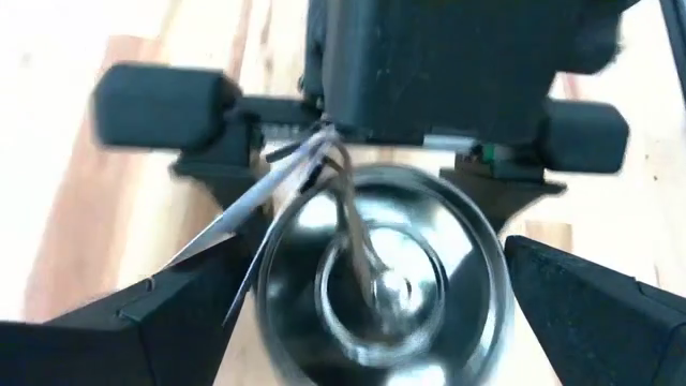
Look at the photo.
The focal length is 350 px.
Which has more distance from the camera: the spot at pixel (416, 65) or the spot at pixel (86, 237)? spot at pixel (86, 237)
For this photo, is the spot at pixel (317, 326) or the spot at pixel (157, 252) closer to the camera? spot at pixel (317, 326)
Guess how far the spot at pixel (384, 318) is from the lens. (in millimetres) Just the number. 115
Camera-to-spot at pixel (462, 125) range, in millimetres? Just the number. 72
More than 110 millimetres between the camera and the spot at pixel (668, 282)? Yep
Kindly provide the distance between the spot at pixel (416, 65) and the spot at pixel (668, 282). (in millimetres) Just the number. 247
